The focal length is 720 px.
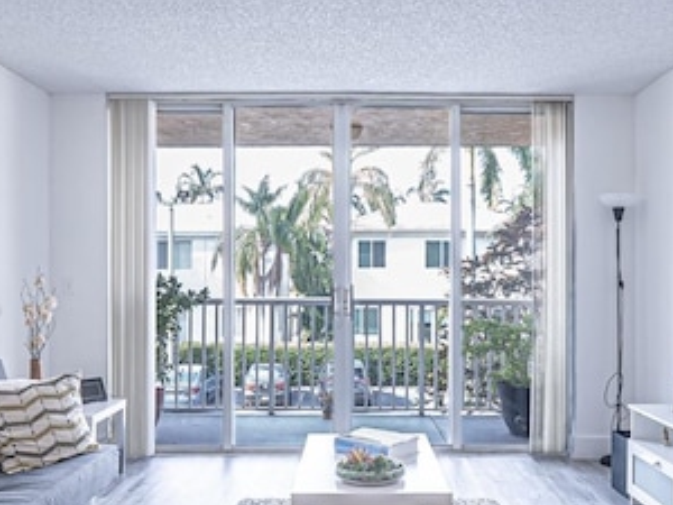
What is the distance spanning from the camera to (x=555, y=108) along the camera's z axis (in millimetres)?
5105

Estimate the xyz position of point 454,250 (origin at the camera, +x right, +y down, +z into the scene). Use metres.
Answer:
(0.83, -0.01, 5.10)

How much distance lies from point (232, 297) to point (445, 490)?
9.56 ft

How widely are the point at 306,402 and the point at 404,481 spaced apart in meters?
3.30

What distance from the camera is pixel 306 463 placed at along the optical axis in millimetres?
2944

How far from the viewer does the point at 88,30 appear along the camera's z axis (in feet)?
12.4

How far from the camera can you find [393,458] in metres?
2.83

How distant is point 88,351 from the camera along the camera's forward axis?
4906 mm

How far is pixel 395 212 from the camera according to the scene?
519 centimetres

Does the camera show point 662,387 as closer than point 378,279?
Yes

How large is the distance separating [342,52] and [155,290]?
214cm

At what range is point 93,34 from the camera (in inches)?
152

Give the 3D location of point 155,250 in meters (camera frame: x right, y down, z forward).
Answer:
(-1.26, -0.01, 5.10)

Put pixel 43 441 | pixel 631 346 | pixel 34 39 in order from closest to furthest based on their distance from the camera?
pixel 43 441 → pixel 34 39 → pixel 631 346

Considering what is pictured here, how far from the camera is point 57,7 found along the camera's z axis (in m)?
3.49

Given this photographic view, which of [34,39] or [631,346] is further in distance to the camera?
[631,346]

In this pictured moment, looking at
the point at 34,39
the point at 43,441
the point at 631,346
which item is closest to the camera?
the point at 43,441

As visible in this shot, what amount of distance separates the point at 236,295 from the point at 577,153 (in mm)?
2573

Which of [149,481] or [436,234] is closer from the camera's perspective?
[149,481]

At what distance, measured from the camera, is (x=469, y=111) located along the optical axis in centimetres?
519

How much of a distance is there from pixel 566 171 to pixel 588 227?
0.42 m

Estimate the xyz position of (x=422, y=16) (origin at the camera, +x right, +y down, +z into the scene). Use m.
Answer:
(0.41, -1.12, 3.56)

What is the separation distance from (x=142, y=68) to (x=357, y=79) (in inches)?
51.1
